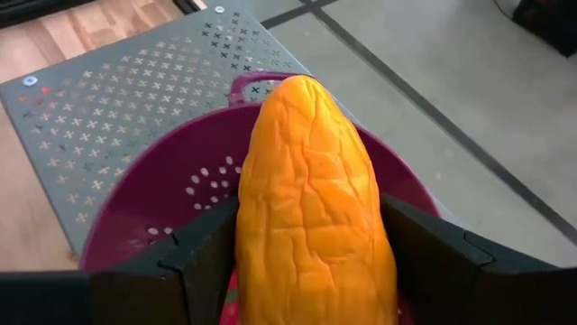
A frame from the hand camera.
Please report the distance between the lens and the spot at pixel (235, 95).
[1] 29.4 centimeters
[2] 15.2 centimeters
[3] 57.0 centimeters
[4] 110.4 centimeters
Answer: [2]
nearer the camera? the spot at pixel (146, 188) or the spot at pixel (157, 56)
[1] the spot at pixel (157, 56)
[2] the spot at pixel (146, 188)
Answer: [2]
Give me the range from the camera to the spot at pixel (178, 236).
[1] 14.5 centimeters
[2] 7.3 centimeters
[3] 56.8 centimeters
[4] 28.7 centimeters
Answer: [2]
Tell me if the spot at pixel (421, 51) is nearer to the camera than 85 centimeters.
[1] No
[2] Yes
Answer: [1]
How much farther into the scene does the spot at pixel (517, 91) lie than the spot at pixel (69, 153)?
[1] 94.1 centimeters
[2] 234.5 centimeters
[3] 148.6 centimeters
[4] 59.6 centimeters
Answer: [3]
Please determine how far apart the spot at pixel (235, 95) and the spot at pixel (517, 91) are.
[1] 603.9 centimeters
[2] 208.5 centimeters
[3] 354.8 centimeters
[4] 122.5 centimeters
Answer: [2]
Based on this photo, what's the distance between the spot at pixel (421, 51) and the spot at pixel (146, 188)?
[1] 196.4 centimeters
[2] 139.1 centimeters
Answer: [1]
